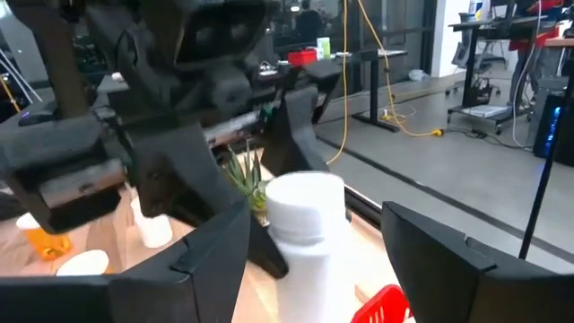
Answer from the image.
To touch the round white cap at column 306, row 193, would the camera have to travel farther than the potted plant is from it?
=> No
Suppose a leash fixed at the camera lets a toy go as far as the potted plant at most. Could the toy get to the white bottle at column 309, row 227?
=> Yes
